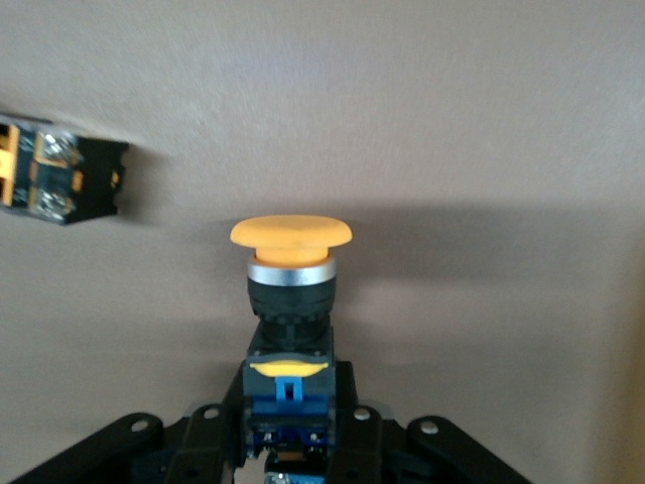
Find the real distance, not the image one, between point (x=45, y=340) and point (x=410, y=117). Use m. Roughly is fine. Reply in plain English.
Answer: In the real scene, point (x=45, y=340) and point (x=410, y=117) are separated by 0.18 m, point to point.
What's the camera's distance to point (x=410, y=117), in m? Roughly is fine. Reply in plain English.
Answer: The range from the camera to point (x=410, y=117) is 0.15 m.
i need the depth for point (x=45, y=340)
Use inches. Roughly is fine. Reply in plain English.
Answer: From where the picture was taken, point (x=45, y=340) is about 7 in away.
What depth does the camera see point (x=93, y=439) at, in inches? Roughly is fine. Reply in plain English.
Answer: From the viewpoint of this photo, point (x=93, y=439) is 4 in away.
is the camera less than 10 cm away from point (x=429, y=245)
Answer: Nope.
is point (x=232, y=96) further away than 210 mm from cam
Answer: Nope.
